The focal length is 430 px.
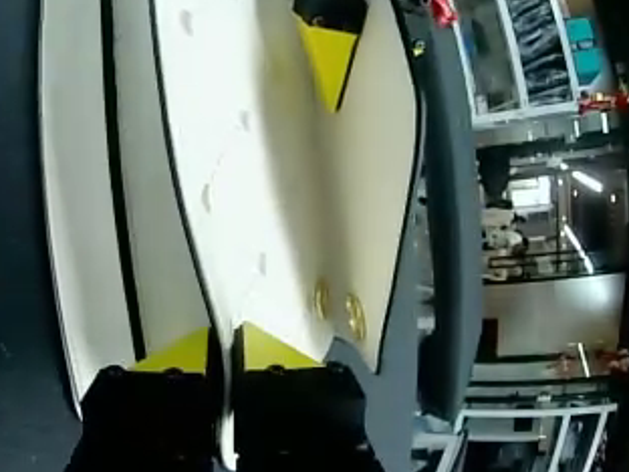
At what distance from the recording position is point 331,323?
7.21 inches

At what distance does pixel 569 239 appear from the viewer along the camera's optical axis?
4.242 meters

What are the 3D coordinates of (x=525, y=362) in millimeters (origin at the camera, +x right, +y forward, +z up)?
(1529, 2699, -933)

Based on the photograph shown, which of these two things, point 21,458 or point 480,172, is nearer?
point 21,458

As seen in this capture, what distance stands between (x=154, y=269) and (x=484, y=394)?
2.984 m

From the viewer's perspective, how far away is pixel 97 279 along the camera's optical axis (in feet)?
0.416

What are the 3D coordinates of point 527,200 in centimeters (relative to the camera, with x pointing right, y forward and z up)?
(253.7, 459.6, 30.9)

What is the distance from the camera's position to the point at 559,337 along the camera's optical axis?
13.220ft

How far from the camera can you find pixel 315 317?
0.562 feet

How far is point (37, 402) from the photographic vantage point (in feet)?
0.353

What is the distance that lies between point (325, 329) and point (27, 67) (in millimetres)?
152

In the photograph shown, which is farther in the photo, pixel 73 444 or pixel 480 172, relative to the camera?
pixel 480 172

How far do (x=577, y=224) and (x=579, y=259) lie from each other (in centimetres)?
37.6

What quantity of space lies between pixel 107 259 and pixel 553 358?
3.211 m

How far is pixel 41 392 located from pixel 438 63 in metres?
1.035

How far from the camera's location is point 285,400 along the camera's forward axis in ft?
0.252

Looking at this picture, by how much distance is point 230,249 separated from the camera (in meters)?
0.115

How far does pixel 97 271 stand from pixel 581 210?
5.101 metres

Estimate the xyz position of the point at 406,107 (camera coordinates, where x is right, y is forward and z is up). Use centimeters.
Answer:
(2.9, 12.4, 3.8)

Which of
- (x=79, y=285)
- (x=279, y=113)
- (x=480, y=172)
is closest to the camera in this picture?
(x=79, y=285)

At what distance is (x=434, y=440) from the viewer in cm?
160.8

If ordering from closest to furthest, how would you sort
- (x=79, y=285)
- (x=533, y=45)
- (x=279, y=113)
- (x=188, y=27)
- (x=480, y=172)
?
(x=188, y=27), (x=79, y=285), (x=279, y=113), (x=480, y=172), (x=533, y=45)
